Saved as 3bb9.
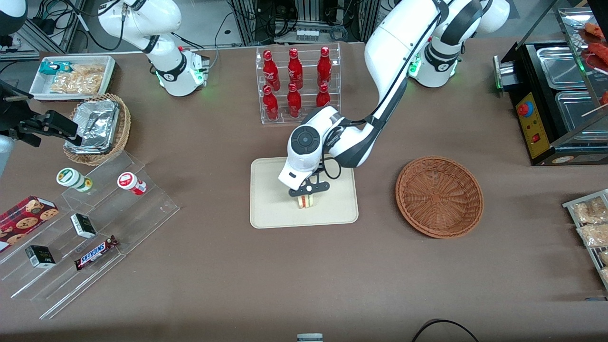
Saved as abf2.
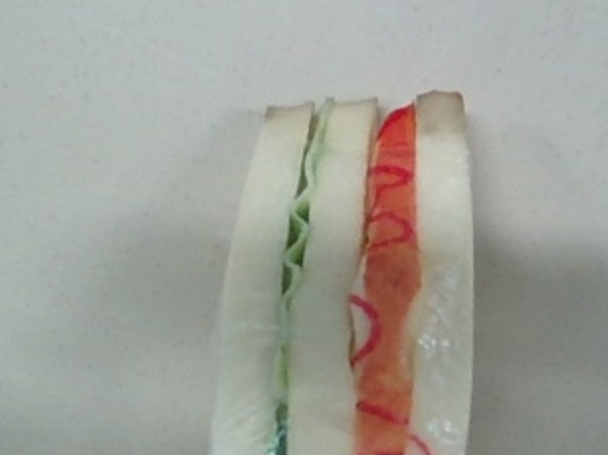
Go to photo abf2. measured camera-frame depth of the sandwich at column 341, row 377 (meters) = 0.126
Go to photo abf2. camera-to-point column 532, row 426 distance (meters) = 0.206
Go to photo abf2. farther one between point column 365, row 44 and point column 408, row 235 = point column 365, row 44
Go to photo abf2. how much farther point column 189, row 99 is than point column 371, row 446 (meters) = 0.079
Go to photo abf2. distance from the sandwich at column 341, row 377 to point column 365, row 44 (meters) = 0.098
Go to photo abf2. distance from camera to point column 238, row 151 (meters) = 0.200
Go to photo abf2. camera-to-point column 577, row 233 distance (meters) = 0.197
